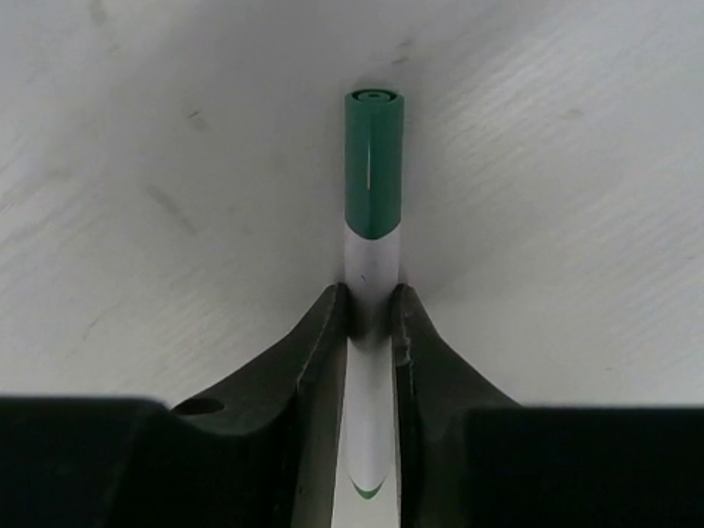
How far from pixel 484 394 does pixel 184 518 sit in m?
0.048

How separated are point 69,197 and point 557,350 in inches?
5.17

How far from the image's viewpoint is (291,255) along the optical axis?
14.5cm

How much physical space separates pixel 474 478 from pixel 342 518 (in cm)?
18.5

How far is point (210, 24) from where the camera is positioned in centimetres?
11.6

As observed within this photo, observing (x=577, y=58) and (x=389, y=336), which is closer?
(x=577, y=58)

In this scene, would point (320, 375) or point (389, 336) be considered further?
point (389, 336)

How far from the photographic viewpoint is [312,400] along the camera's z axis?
8.5 cm

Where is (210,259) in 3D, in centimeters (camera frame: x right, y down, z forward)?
(-3.5, -0.1, 14.7)

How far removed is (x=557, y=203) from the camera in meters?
0.136

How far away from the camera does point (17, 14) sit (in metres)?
0.116

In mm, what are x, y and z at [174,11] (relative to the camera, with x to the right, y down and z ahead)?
(-35, -50, 115)

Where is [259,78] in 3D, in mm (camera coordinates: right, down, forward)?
(-19, -39, 121)

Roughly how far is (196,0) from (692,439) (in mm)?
113

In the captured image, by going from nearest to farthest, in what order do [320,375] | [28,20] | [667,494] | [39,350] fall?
[667,494] → [320,375] → [28,20] → [39,350]

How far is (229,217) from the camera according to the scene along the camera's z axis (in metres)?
0.140

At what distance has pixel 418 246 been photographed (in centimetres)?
14.3

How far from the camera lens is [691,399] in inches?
6.72

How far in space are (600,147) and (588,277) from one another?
0.118 feet

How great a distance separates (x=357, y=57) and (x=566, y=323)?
9.0cm

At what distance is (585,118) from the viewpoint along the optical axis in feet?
0.408

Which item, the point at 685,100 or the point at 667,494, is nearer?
the point at 667,494

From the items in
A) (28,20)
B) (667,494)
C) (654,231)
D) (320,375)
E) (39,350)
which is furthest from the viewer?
(39,350)
